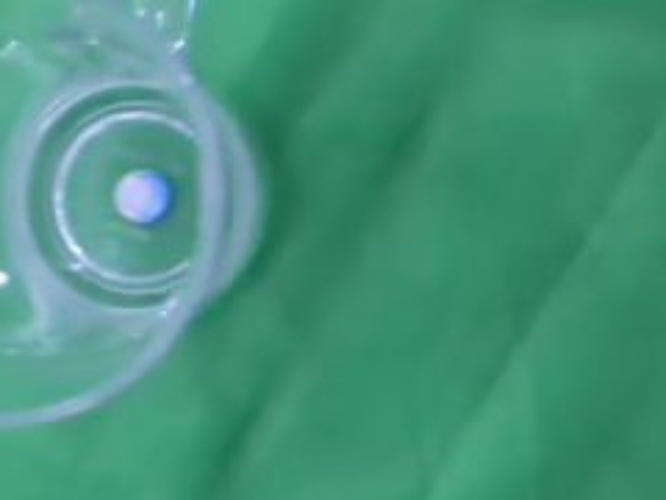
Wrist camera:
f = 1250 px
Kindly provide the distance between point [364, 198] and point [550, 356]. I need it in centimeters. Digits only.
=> 7.0
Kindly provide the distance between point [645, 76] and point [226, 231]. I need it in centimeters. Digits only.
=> 12.6
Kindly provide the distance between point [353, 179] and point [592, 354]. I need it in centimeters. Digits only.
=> 8.5
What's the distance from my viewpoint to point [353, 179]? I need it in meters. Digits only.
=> 0.368
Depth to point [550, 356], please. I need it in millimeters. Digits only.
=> 366
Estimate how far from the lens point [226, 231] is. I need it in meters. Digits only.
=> 0.366
